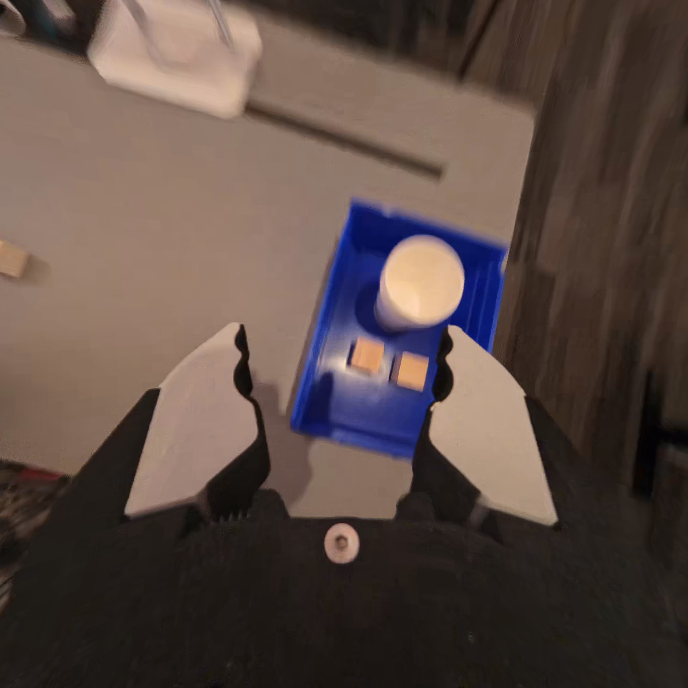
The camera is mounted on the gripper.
### I'd like the distance from the camera to the small tan block at <13, 258>.
(a) 21.7 cm
(b) 12.0 cm
(c) 39.1 cm
(d) 70.6 cm
(c)

### Estimate how far from the lens point <481, 338> is.
(a) 123.8 cm
(b) 68.0 cm
(c) 37.4 cm
(c)

### Find the distance between point <310, 205> and the camera.
(a) 31.3 cm
(b) 45.8 cm
(b)

